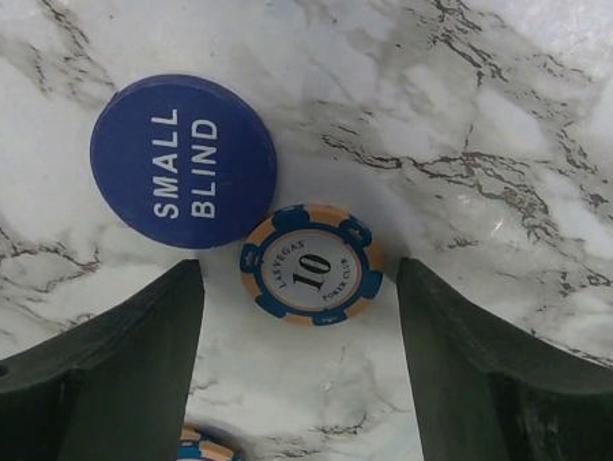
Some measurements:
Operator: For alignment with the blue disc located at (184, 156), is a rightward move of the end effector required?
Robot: No
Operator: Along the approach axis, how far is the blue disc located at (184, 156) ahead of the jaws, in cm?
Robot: About 1.4 centimetres along the axis.
